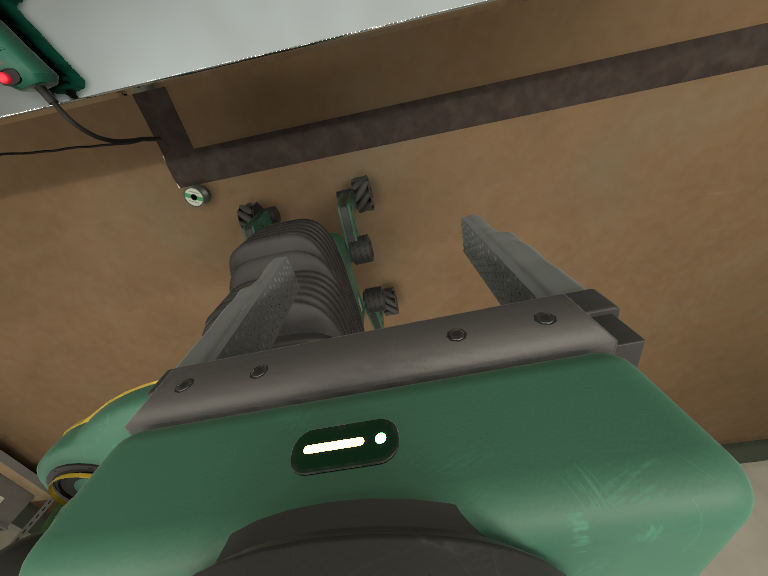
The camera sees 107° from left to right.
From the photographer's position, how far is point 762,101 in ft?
3.123

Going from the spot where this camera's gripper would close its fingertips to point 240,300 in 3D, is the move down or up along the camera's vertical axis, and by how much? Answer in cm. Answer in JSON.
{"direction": "down", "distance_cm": 2.8}

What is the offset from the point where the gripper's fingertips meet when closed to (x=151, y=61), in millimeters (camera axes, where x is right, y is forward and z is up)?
(-237, 113, 214)

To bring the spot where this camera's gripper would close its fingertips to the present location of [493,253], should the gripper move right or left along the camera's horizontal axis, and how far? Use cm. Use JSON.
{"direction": "right", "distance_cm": 5.3}

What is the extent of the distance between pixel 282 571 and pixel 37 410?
8.391ft

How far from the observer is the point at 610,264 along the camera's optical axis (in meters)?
1.236

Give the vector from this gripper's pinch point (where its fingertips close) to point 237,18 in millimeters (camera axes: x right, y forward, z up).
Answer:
(-140, 99, 245)

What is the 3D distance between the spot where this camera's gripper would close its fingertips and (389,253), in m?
1.008

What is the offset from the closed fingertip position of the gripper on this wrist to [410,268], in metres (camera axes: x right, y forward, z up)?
(0.118, 1.037, 0.062)

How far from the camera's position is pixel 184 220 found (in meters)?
1.097

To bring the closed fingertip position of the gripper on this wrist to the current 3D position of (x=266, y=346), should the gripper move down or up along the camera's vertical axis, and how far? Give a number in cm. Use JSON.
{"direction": "down", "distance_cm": 5.0}

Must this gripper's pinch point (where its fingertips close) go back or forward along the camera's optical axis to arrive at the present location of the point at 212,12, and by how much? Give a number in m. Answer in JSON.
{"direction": "forward", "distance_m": 0.096}

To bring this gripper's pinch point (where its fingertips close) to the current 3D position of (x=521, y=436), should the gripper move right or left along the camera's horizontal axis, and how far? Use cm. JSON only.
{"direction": "right", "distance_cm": 2.6}

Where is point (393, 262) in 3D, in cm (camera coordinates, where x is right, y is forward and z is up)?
(4.0, 120.5, 10.7)

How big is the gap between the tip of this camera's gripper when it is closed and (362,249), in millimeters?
699

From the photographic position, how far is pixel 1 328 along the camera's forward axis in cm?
131.8

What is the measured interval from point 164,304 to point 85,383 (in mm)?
759

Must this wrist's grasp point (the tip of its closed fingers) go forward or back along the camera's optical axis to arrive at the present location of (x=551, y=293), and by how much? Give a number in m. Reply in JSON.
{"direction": "back", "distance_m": 0.094}

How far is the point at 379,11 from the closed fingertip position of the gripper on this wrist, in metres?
0.271

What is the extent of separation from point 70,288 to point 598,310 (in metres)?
1.812
